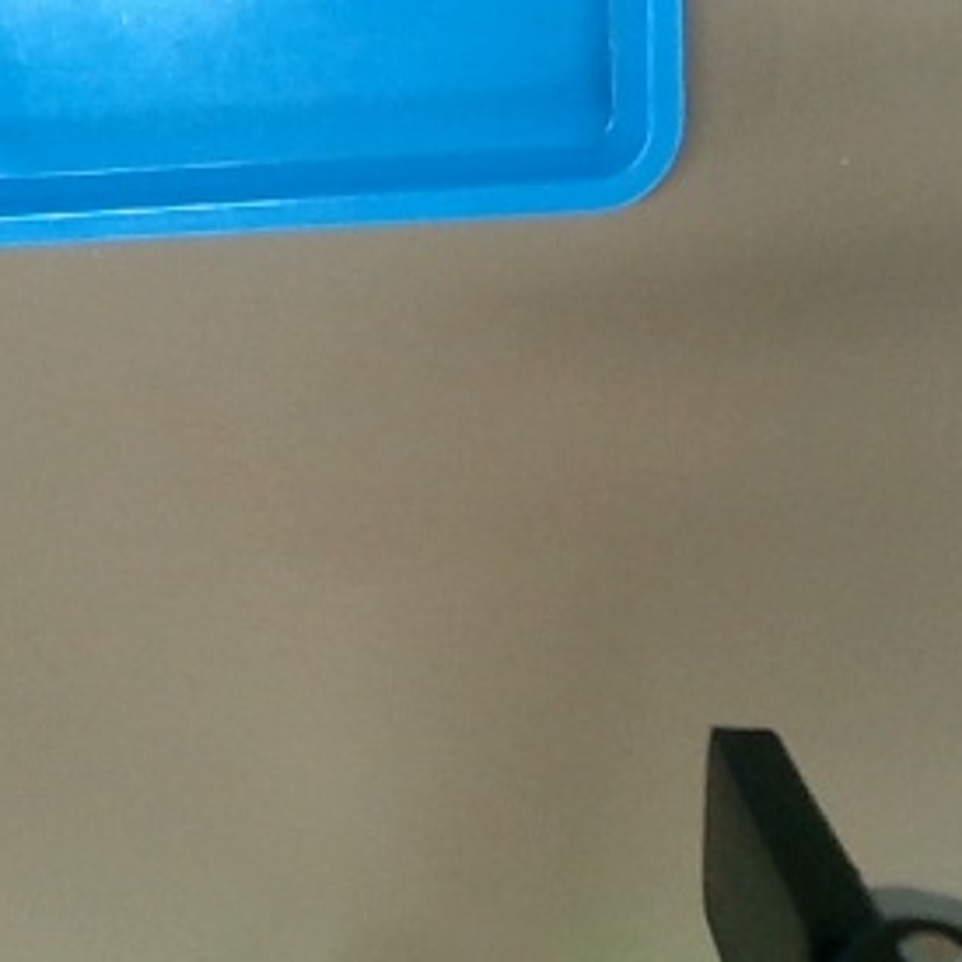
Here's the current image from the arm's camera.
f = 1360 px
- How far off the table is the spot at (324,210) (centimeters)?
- Its height is 2.4 centimetres.
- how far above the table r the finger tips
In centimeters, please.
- I'd estimate 44.7 centimetres.
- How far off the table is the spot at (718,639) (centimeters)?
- It's 0.0 centimetres up.
